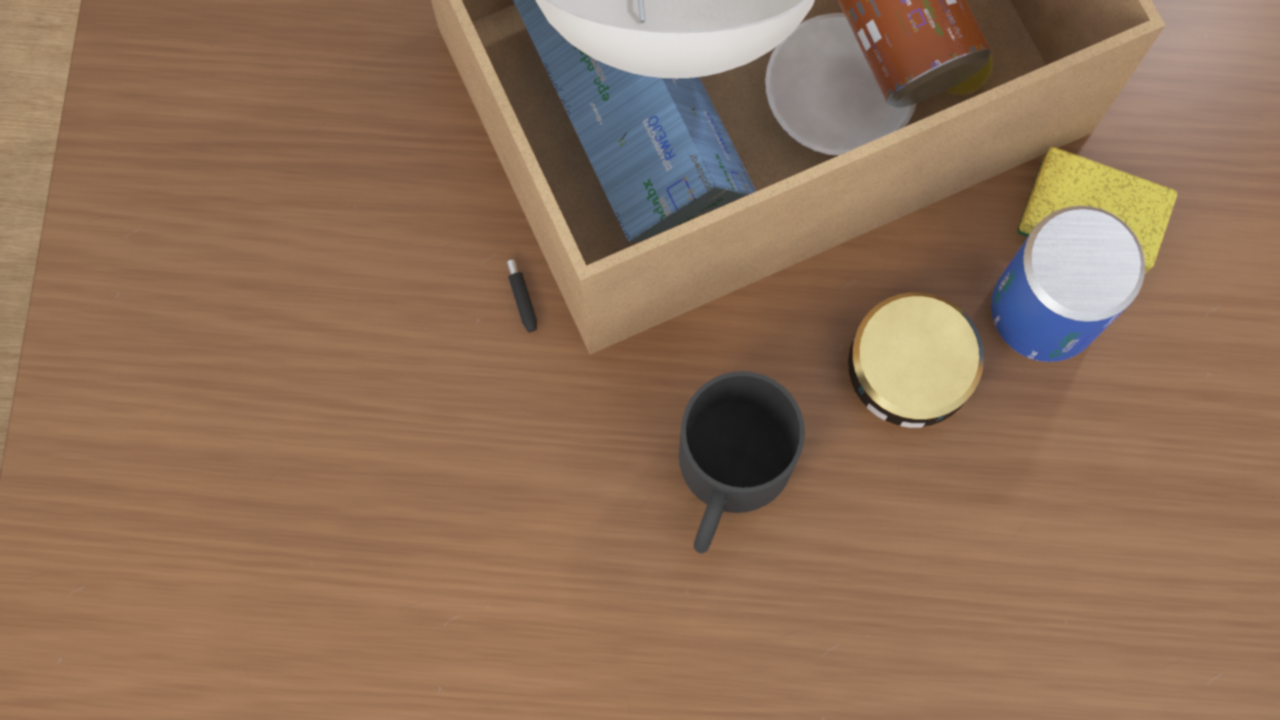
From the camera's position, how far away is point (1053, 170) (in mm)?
1135

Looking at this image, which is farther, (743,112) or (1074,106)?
(743,112)

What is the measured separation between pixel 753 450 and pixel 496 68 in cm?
32.2

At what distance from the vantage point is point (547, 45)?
111.4cm

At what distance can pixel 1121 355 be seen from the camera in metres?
1.130

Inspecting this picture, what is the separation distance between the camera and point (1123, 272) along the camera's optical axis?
3.378 feet

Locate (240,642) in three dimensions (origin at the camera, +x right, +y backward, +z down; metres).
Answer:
(-0.256, -1.086, 0.181)

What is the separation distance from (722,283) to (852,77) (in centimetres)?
18.3

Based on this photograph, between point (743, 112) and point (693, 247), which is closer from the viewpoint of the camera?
point (693, 247)

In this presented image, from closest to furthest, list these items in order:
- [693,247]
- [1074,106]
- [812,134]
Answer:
[693,247]
[1074,106]
[812,134]

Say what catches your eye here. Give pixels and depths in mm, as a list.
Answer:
- can (915, 359): 1094 mm

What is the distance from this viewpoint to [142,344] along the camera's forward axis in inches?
44.66

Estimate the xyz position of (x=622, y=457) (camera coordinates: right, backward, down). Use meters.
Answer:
(-0.012, -1.114, 0.064)

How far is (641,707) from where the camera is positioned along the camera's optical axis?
1.075m

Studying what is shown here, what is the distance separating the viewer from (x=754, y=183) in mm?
1158

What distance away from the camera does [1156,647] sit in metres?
1.083

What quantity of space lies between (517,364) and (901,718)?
33.9cm

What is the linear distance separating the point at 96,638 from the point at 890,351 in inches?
21.38
